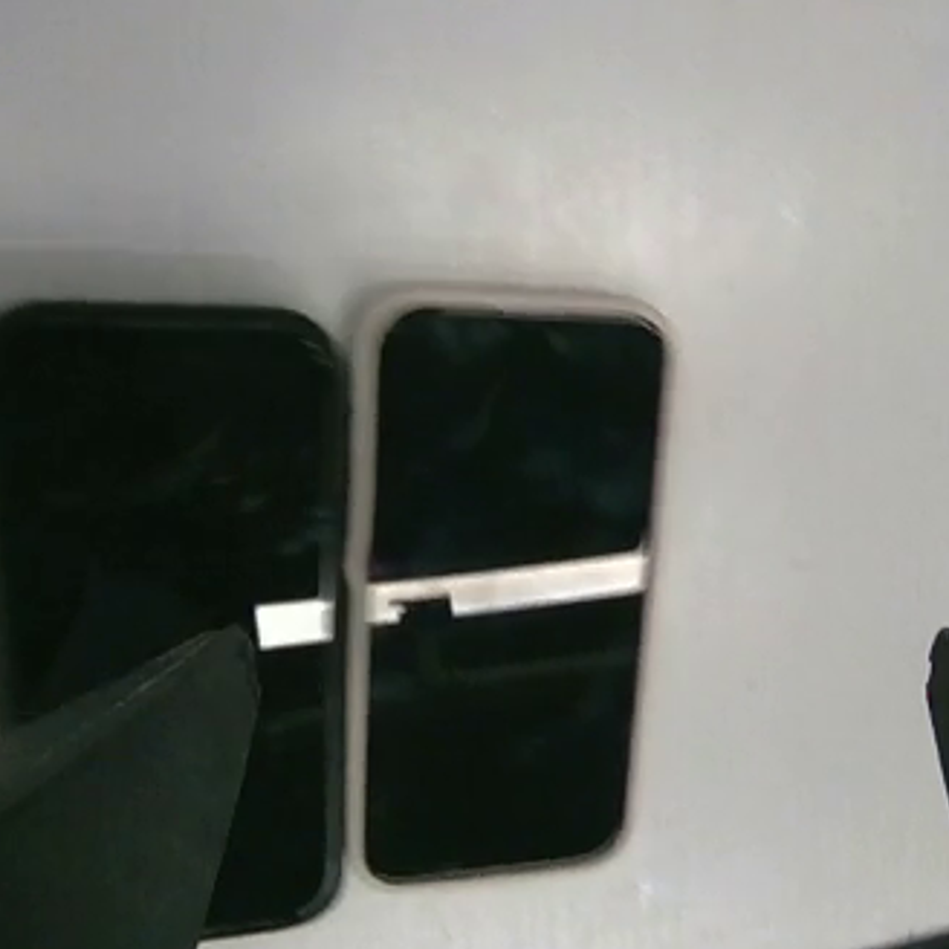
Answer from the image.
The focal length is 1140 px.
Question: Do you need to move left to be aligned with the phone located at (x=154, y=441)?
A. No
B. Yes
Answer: B

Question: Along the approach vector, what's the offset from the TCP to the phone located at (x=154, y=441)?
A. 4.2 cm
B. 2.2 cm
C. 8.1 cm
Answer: C

